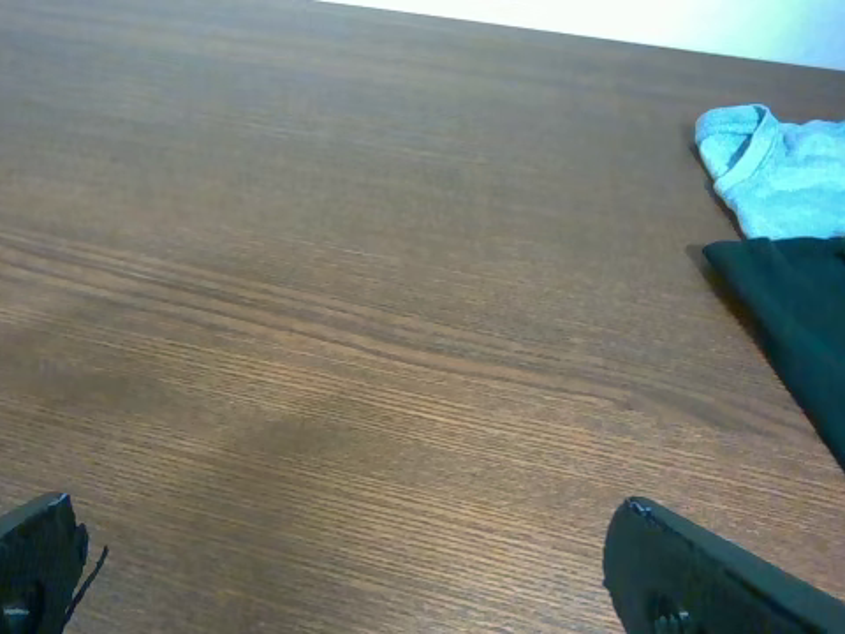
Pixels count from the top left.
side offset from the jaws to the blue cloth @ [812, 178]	31.3 cm right
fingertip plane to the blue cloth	31.4 cm
